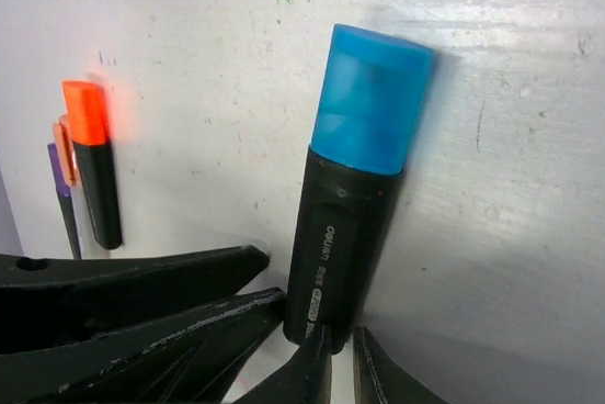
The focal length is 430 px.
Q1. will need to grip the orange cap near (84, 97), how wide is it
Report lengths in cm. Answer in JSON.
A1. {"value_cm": 2.0}

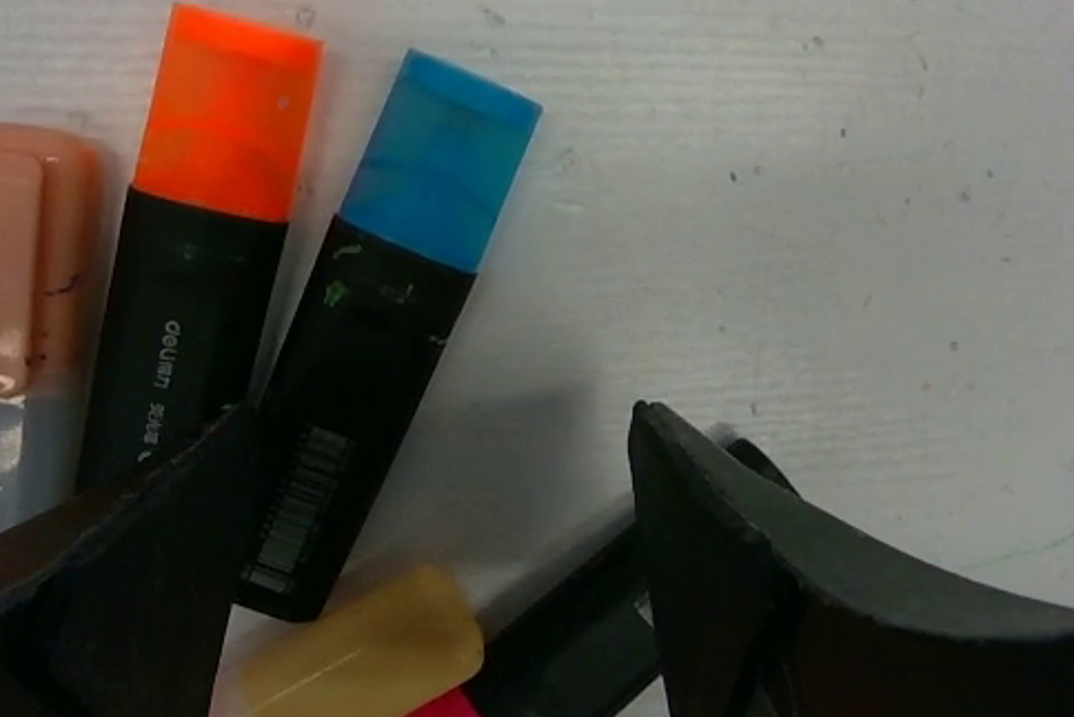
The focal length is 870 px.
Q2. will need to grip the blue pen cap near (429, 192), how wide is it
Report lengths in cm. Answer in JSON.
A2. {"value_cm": 2.6}

